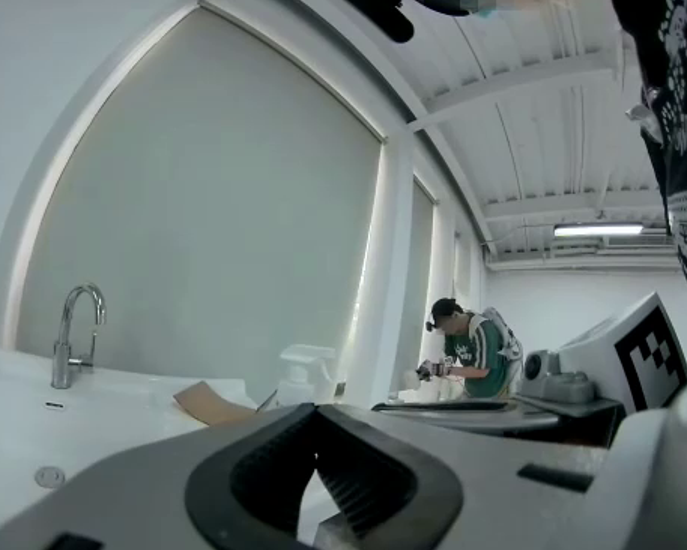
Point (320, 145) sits 124cm from the camera.
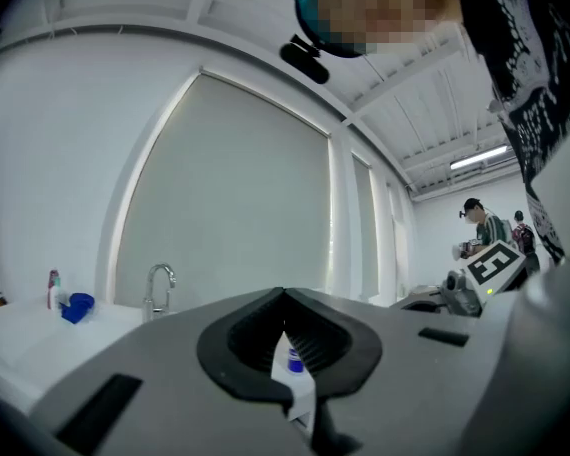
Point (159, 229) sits 64cm from the camera.
